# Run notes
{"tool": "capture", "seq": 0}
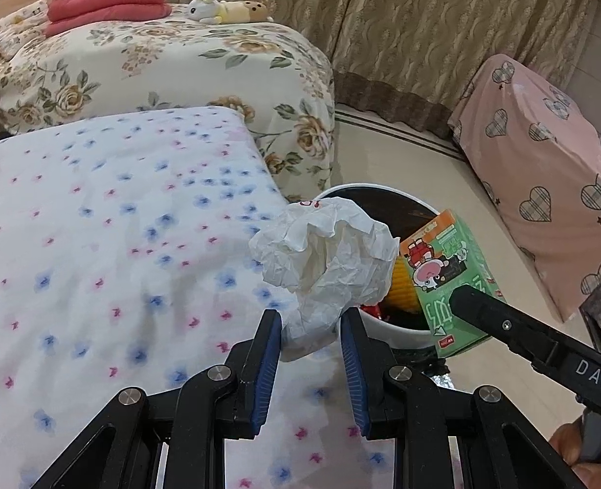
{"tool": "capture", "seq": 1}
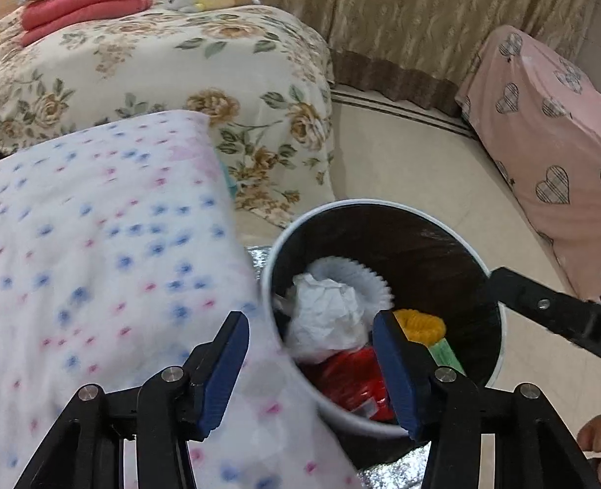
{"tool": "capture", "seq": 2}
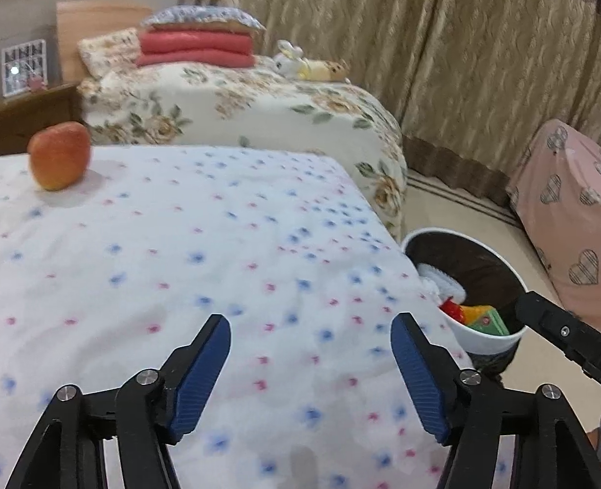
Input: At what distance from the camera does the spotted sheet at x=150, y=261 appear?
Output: 23.2 centimetres
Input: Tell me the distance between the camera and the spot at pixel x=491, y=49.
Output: 138.9 centimetres
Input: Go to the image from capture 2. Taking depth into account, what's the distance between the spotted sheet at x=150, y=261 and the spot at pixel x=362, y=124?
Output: 85.3 centimetres
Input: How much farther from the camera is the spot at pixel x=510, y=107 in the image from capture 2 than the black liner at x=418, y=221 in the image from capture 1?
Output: 128.1 centimetres
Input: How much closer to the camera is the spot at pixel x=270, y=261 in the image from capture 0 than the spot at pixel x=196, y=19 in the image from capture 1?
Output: 59.5 centimetres
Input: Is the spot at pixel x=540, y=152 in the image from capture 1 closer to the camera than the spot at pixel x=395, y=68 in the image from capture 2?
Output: yes
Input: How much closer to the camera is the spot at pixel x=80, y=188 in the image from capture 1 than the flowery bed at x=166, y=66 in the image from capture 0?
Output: 52.2 centimetres
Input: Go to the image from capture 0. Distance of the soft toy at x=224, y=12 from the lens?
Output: 96.8 centimetres
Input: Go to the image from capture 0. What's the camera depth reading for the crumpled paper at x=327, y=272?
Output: 10.6 centimetres
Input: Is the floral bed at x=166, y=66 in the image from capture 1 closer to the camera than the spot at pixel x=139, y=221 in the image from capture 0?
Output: no
